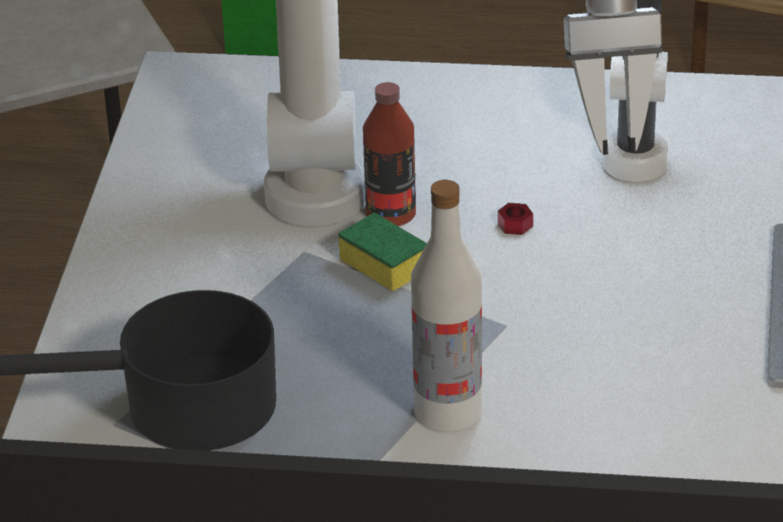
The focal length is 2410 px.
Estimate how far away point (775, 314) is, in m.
2.796
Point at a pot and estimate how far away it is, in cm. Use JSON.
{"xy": [185, 355], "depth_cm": 276.3}
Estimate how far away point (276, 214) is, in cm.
298.7
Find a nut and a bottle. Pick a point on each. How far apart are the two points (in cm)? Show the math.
Nut: pixel (515, 218), depth ≈ 294.6 cm
Bottle: pixel (389, 158), depth ≈ 291.3 cm
Offset in the image plane ≈ 17.0 cm
Depth offset = 294.6 − 291.3 = 3.3 cm
Straight-line distance = √(offset in the image plane² + depth offset²) = √(17.0² + 3.3²) = 17.3 cm
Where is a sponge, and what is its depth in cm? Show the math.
Location: (381, 250)
Opposite edges: (364, 274), (393, 224)
Span in pixels = √((393 − 364)² + (274 − 224)²) = 58 px
Physical span ≈ 7.0 cm
Depth = focal length × physical span / span in pixels = 2410 × 7.0 / 58 = 290.9 cm
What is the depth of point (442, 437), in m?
2.653
